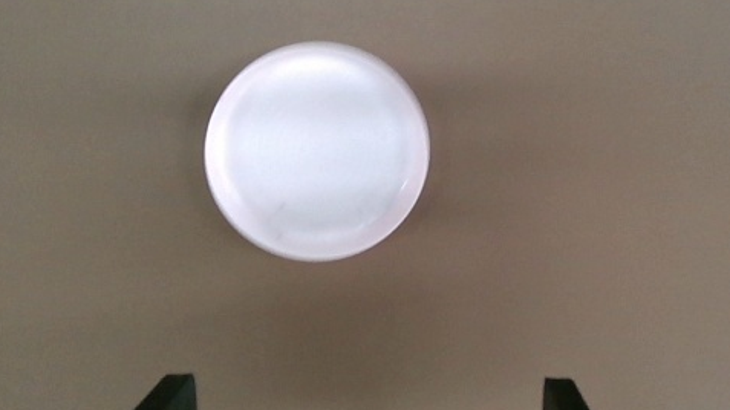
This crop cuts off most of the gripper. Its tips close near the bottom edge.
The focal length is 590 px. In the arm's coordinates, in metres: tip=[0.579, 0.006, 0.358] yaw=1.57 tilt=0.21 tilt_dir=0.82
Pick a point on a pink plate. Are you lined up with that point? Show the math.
Pink plate: at (317, 150)
Going straight down, the gripper lands at: (332, 142)
Offset right in the picture ≈ -0.013 m
Offset up in the picture ≈ -0.007 m
Picture right, in the arm's axes = (cos(yaw), sin(yaw)) = (cos(1.57), sin(1.57)) = (0.001, 1.000)
Picture up, in the arm's axes = (-sin(yaw), cos(yaw)) = (-1.000, 0.001)
Move = offset right × picture right + offset up × picture up = -0.013 × (0.001, 1.000) + (-0.007) × (-1.000, 0.001) = (0.007, -0.013) m
Goal = tip + move = (0.579, 0.006) + (0.007, -0.013) = (0.586, -0.007) m
Length of the move = √(0.007² + (-0.013)²) = 0.015 m
Lined up (within 0.02 m)? 0.015 < 0.02, so yes
